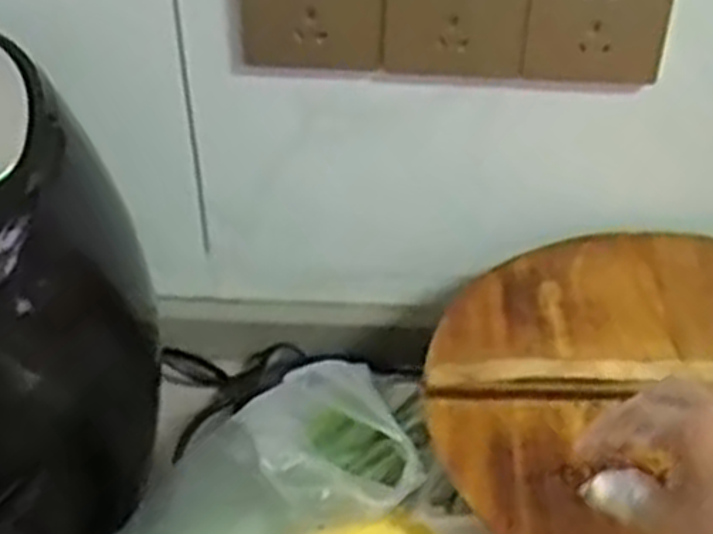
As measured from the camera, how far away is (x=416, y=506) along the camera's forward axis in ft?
2.102

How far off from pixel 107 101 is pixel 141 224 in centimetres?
9.9

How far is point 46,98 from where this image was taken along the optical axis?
0.597 meters

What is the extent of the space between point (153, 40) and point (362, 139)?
14.8cm

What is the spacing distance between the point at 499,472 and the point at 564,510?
40 mm

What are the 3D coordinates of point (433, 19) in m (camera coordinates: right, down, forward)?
(0.047, -0.151, 0.676)

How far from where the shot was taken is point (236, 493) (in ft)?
1.948

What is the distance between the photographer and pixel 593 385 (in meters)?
0.621

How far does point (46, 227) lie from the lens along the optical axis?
61.1cm

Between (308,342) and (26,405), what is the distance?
286 millimetres

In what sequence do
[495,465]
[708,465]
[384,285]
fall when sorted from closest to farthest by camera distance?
1. [708,465]
2. [495,465]
3. [384,285]

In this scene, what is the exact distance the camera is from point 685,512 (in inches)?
18.53

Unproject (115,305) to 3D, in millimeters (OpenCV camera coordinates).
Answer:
(-143, 23, 659)

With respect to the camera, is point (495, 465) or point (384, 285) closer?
point (495, 465)

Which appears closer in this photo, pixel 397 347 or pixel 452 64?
pixel 452 64

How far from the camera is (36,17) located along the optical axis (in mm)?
712

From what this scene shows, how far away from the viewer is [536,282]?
2.328 ft

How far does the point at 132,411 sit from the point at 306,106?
22.4cm

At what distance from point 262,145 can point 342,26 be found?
11.1 cm

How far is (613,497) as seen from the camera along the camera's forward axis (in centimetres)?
49.8

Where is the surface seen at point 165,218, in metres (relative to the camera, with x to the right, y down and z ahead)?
(-0.137, -0.034, 0.797)

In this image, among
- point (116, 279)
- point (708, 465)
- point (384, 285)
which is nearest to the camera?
point (708, 465)
